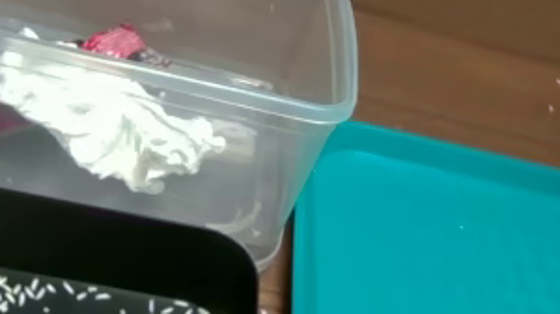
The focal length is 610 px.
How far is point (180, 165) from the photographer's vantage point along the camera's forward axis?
0.274m

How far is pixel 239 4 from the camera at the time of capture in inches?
15.79

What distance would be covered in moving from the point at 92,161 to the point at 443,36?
1.441ft

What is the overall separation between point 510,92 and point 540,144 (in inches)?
3.01

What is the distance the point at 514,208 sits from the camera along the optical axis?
0.413 m

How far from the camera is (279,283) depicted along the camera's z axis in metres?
0.312

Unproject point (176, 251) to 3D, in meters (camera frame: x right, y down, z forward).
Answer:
(-0.046, 0.042, 0.268)

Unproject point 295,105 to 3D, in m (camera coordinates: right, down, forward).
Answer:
(0.006, -0.021, 0.246)

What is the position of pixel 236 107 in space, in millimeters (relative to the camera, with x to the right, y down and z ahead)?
(-18, -20, 249)

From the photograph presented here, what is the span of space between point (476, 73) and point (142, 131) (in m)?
0.394

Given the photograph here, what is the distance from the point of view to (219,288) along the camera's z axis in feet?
0.906

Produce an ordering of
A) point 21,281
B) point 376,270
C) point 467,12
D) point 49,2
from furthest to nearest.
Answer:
point 467,12, point 49,2, point 376,270, point 21,281

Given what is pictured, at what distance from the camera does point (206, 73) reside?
42.7 cm

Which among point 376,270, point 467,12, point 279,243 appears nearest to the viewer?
point 279,243

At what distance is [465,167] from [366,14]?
23.9cm

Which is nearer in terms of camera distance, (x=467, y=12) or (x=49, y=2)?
(x=49, y=2)

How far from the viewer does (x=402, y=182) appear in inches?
15.84

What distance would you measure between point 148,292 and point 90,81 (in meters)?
0.101

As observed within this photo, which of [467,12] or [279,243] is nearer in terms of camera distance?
[279,243]

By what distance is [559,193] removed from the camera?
0.437 meters

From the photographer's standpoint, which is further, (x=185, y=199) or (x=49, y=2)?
(x=49, y=2)

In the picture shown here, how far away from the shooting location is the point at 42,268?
27.2cm

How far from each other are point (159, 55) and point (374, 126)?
6.16 inches
